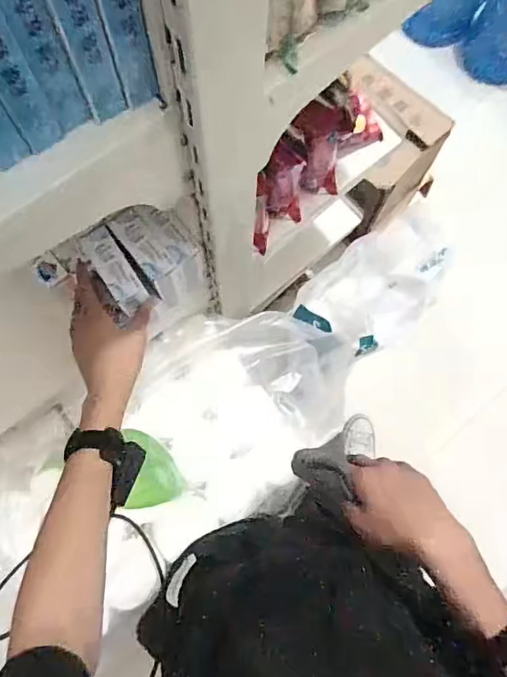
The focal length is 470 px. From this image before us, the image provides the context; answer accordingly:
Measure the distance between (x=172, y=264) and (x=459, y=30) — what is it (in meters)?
1.446

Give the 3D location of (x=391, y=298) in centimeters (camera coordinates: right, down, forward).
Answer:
(24.8, -7.1, 84.5)

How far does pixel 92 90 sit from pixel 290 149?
308 millimetres

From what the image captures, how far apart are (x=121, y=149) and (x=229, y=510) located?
49.0 cm

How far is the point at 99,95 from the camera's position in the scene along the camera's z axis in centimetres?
31.8

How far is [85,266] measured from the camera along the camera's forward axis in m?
0.550

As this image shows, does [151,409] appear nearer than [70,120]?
No

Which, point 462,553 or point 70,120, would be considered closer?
point 70,120

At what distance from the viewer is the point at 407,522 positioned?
1.342 ft

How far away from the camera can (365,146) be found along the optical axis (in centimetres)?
74.7

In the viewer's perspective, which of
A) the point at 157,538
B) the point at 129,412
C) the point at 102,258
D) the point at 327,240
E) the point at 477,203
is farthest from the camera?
the point at 477,203

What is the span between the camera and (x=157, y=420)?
0.703m

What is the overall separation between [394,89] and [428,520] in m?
0.954

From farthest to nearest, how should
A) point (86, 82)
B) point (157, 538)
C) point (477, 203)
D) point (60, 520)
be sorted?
1. point (477, 203)
2. point (157, 538)
3. point (60, 520)
4. point (86, 82)

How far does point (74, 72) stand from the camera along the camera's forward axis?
0.970ft

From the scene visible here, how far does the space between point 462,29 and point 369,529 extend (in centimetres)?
160.9

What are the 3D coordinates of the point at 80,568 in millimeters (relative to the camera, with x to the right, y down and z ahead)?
(-148, 197, 400)

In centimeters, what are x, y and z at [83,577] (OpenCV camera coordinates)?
(-14.4, 20.3, 39.8)

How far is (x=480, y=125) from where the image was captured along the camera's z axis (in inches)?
64.60

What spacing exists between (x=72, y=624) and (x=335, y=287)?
653mm

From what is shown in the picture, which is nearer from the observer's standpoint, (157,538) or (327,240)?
(157,538)

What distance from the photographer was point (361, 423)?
1.344m

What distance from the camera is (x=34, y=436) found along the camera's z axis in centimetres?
64.2
